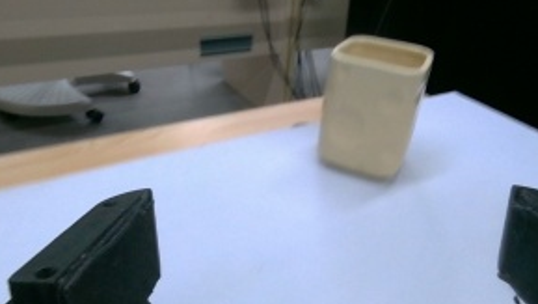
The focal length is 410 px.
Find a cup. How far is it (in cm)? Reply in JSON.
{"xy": [378, 71], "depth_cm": 32.8}
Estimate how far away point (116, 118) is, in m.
1.736
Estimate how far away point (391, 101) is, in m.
0.338
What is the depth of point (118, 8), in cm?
125.4
